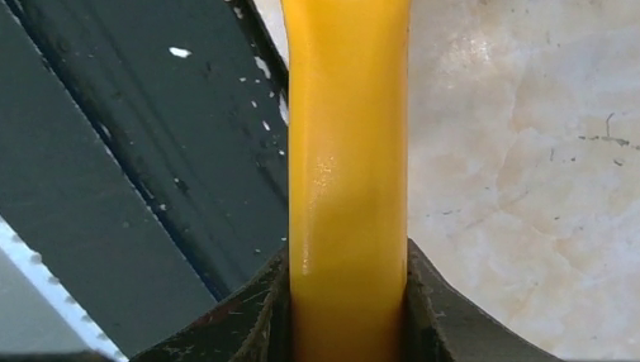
Prompt: When you look at this photo, can you tell me which of the two, the spot at pixel (108,286) or the spot at pixel (174,38), is positioned farther away from the camera that took it?
Response: The spot at pixel (108,286) is further.

Prompt: Based on this photo, what's the distance between the spot at pixel (86,167) and the spot at pixel (635,333)?
Response: They're about 8.9 inches apart.

Prompt: Is the camera more than 9 inches away from the spot at pixel (164,46)? Yes or no?
Response: no

Prompt: Distance from the spot at pixel (108,286) to the spot at pixel (164,46)?
Response: About 4.1 inches apart.

Prompt: how far is it the spot at pixel (174,38) to the spot at pixel (62,171)
Response: Straight line: 2.5 inches.

Prompt: Where along the depth axis is the spot at pixel (86,167), counting from the camera?
Response: It's about 7.7 inches away.

Prompt: Which is closer to where the photo was taken from, the spot at pixel (635,333) or the spot at pixel (278,319)?
Response: The spot at pixel (278,319) is nearer.

